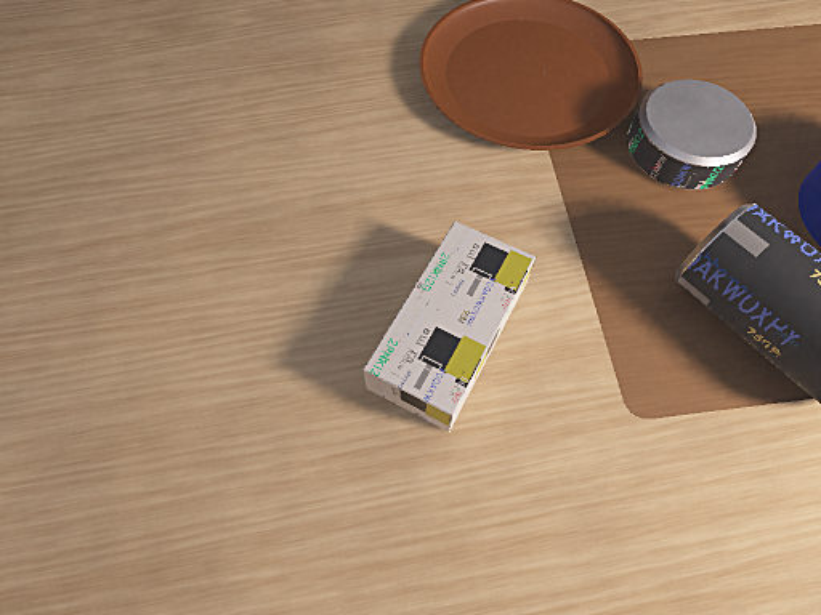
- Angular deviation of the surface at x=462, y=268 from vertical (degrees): 90
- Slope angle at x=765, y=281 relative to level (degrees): 39
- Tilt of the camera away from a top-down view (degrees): 27
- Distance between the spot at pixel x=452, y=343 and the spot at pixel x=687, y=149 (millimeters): 227
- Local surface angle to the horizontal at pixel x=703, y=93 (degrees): 0
